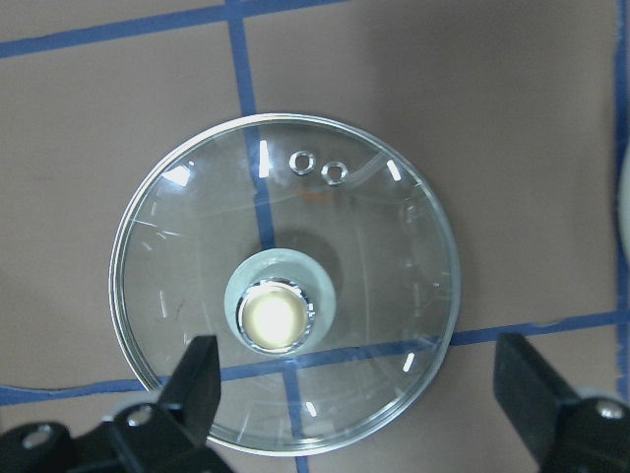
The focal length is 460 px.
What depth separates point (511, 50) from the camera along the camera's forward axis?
294 mm

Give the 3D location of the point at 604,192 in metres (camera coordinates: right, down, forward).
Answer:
(0.190, -0.028, 0.309)

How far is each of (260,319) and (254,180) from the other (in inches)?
3.86

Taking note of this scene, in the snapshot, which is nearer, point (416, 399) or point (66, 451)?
point (66, 451)

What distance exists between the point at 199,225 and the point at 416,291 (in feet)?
0.51

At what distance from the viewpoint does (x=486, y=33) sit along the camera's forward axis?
292 mm

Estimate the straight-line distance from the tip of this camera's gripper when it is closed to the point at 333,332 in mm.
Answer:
169

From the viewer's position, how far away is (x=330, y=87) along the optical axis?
0.30 m

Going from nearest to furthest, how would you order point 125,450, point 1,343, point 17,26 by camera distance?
point 125,450
point 17,26
point 1,343

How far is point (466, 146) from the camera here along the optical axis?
0.30 meters

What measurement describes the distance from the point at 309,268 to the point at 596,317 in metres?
0.21

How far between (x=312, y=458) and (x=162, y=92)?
0.28m

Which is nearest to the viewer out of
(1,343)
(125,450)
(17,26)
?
(125,450)

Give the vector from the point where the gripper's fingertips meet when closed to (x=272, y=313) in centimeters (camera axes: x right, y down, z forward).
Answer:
(-4.0, 0.5, 9.6)

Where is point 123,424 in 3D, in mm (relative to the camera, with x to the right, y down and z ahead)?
(-41, 39, 95)

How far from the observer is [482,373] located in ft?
1.09

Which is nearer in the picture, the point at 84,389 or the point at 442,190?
the point at 442,190

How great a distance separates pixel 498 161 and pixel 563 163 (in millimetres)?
43

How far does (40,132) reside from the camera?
30.2 centimetres

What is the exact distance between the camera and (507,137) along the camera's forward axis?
0.994 ft

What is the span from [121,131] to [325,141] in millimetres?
134

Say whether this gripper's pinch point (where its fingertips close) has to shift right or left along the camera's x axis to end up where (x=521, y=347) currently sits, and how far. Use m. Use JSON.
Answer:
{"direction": "right", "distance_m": 0.045}

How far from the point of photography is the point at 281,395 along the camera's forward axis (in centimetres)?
33.3

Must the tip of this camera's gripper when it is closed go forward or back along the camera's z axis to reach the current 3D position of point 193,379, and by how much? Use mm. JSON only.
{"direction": "back", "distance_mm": 43}

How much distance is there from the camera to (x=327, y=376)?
331mm

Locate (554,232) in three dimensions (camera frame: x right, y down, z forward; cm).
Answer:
(15.8, -0.2, 31.4)
